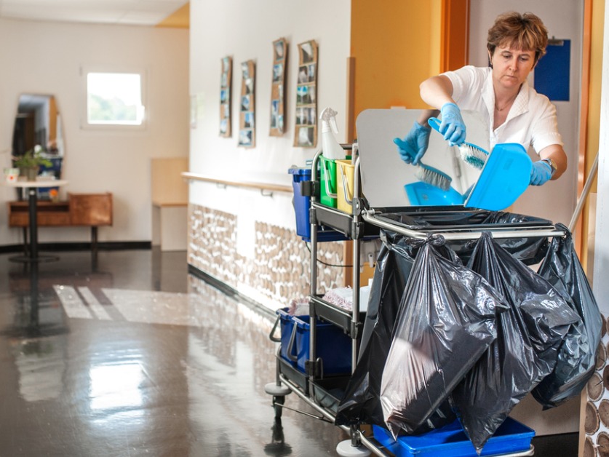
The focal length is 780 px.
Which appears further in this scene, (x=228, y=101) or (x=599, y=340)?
(x=228, y=101)

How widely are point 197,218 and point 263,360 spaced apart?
3.54 m

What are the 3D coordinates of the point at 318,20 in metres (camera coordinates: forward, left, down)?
(5.04, -0.09, -1.34)

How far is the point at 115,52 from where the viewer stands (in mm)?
9627

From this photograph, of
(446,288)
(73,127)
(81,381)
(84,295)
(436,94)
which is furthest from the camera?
(73,127)

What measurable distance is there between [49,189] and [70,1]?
235cm

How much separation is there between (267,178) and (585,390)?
366 cm

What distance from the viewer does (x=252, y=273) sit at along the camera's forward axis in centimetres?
635

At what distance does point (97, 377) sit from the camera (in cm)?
414

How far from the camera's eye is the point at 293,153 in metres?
5.47

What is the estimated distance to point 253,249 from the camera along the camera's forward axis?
20.7 ft

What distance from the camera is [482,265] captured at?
2.50 metres

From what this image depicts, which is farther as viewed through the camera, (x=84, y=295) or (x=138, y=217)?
(x=138, y=217)

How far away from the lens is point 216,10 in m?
7.08

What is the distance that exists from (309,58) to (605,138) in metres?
2.84

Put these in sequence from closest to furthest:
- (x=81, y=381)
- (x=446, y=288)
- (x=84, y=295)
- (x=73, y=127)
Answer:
(x=446, y=288), (x=81, y=381), (x=84, y=295), (x=73, y=127)

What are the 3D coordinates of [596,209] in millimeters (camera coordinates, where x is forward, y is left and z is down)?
(2639, -961, -61)

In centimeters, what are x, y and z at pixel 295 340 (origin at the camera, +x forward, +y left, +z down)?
(356, 4, 51)

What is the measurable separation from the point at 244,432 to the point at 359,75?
88.0 inches

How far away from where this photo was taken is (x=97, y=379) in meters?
4.10

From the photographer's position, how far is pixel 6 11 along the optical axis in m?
8.61

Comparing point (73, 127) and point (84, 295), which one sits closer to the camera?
point (84, 295)

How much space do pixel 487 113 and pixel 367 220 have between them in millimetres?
771
